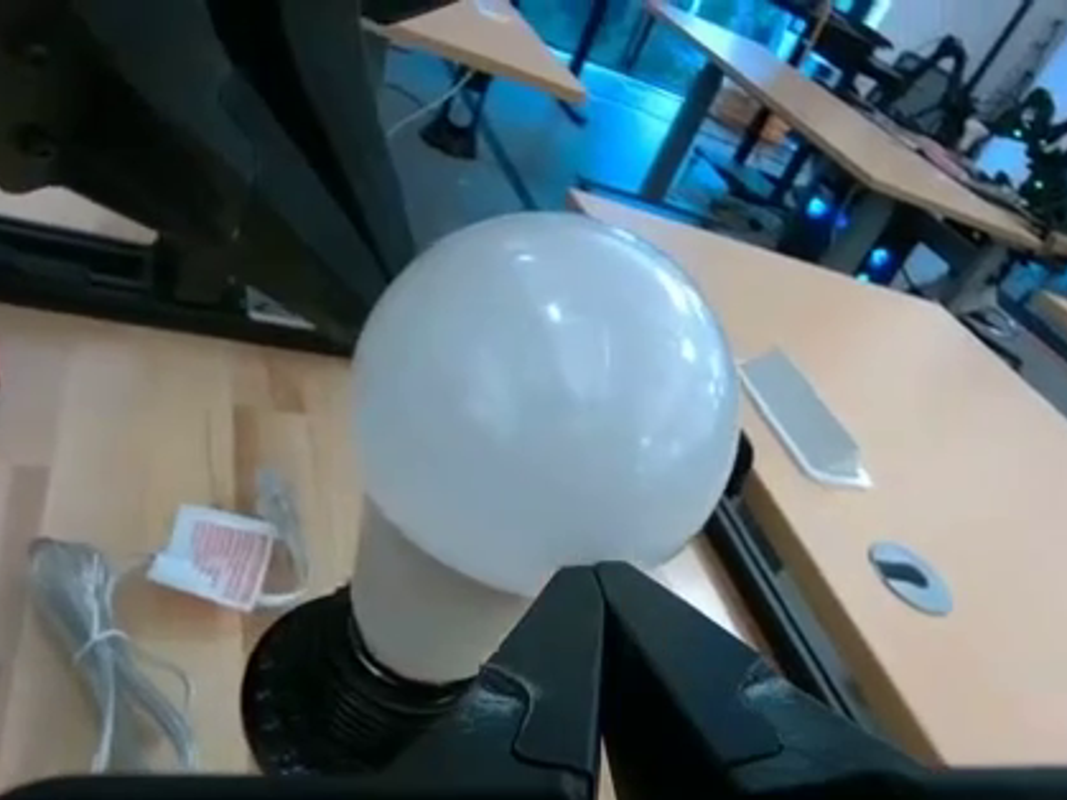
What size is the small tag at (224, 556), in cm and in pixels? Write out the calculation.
Physical size ≈ 4.9 cm
Opposite edges: (171, 539), (266, 570)
Size in the image = sqrt((266 - 171)^2 + (570 - 539)^2) = 100 px
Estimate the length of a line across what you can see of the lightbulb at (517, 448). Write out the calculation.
Physical size ≈ 5.4 cm
Opposite edges: (360, 448), (734, 448)
Size in the image = 734 - 360 = 374 px
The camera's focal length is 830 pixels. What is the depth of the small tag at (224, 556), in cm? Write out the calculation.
Depth = focal length * physical size / size in the image = 830 * 4.9 / 100 = 40.7 cm
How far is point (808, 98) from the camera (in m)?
3.10
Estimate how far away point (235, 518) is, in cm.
44.4
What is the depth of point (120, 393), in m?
0.49
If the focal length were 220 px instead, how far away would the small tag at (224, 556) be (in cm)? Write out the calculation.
Depth = focal length * physical size / size in the image = 220 * 4.9 / 100 = 10.8 cm
